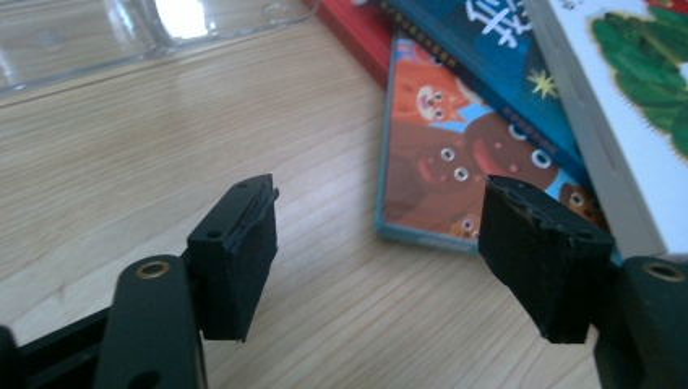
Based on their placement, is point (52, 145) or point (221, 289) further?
point (52, 145)

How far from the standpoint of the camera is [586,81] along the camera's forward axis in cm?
15.1

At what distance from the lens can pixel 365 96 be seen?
17.6cm

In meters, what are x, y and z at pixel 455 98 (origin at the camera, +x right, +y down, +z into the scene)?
(0.050, -0.044, 0.159)

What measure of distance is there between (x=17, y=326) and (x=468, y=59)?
195mm

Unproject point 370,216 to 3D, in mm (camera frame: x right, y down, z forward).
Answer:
(11, 9, 148)

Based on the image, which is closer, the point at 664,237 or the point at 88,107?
the point at 664,237

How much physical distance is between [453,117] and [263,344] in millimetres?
118

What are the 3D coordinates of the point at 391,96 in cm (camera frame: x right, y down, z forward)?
(2.1, -4.3, 15.5)

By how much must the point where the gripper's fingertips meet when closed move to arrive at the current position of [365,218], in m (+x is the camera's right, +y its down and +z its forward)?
(-0.001, 0.008, 0.036)

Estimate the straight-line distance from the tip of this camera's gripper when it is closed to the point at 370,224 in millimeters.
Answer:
37

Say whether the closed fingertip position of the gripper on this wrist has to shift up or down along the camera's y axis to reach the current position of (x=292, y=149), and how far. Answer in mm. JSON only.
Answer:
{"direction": "up", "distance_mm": 21}

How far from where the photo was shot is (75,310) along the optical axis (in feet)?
0.37

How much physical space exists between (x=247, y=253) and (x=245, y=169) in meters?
0.07

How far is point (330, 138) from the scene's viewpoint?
6.32 inches

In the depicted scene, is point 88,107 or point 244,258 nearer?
point 244,258

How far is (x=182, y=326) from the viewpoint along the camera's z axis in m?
0.05

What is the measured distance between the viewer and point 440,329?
0.440ft

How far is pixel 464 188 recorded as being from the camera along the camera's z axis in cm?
13.9

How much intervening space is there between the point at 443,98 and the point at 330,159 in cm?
5.8

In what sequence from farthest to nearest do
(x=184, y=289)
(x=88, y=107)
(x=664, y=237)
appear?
(x=88, y=107) → (x=664, y=237) → (x=184, y=289)

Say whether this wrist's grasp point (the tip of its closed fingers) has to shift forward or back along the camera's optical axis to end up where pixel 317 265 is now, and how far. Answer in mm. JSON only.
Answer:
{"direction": "forward", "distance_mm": 23}

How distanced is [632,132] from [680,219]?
0.04 meters

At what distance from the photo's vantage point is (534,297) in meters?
0.08

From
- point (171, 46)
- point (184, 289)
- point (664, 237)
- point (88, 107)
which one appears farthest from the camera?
point (171, 46)

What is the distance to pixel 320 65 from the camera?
0.583 feet

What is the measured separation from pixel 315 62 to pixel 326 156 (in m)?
0.06
